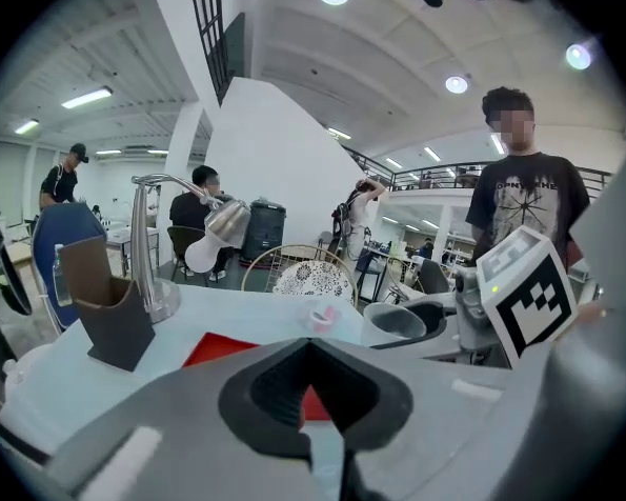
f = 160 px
I'm checking: the cup near 394,322 further than 0.3 meters from the camera? Reply YES or NO.
Answer: NO
What's the distance from my viewpoint to the spot at 410,309? No need to be exact.
Answer: The spot at 410,309 sits about 0.2 meters away.
Which is nearer to us in this shot, the spot at 278,358 or the spot at 368,152?
Answer: The spot at 278,358 is nearer.
Is the spot at 339,331 farther from the camera than the spot at 236,145? Reply YES or NO.
Answer: NO
So how far is the spot at 339,331 from the spot at 302,127? No need to be exact.
Answer: The distance is about 3.6 meters.
Under 6.6 meters from the camera, the spot at 302,127? Reply YES or NO.
Answer: YES
What's the distance to the spot at 441,189 from the camera position? No need to be exact.
Answer: It's about 3.6 meters away.
How far does the spot at 236,145 sit from the spot at 410,309? No need to be exact.
Answer: About 3.4 meters.
